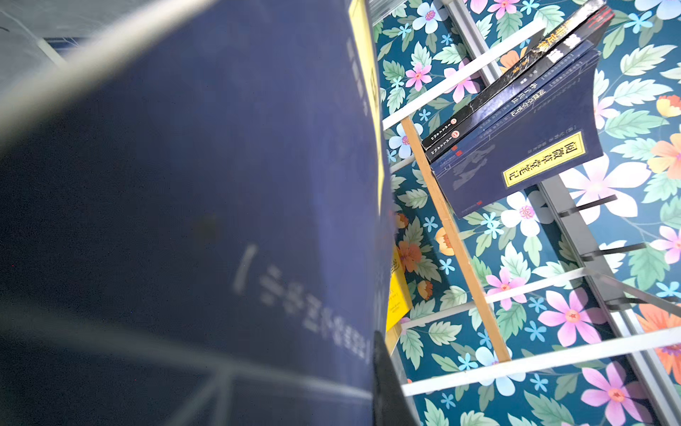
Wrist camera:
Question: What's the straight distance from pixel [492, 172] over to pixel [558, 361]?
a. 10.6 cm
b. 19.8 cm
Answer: b. 19.8 cm

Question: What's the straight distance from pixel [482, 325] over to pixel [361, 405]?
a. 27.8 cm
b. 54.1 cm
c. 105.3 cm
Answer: b. 54.1 cm

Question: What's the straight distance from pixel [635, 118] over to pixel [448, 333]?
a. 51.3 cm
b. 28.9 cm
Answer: a. 51.3 cm

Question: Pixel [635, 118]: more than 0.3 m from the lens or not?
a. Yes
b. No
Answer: a. Yes

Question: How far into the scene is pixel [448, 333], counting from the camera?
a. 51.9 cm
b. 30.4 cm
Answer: a. 51.9 cm

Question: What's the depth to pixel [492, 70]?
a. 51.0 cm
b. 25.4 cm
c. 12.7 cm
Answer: a. 51.0 cm

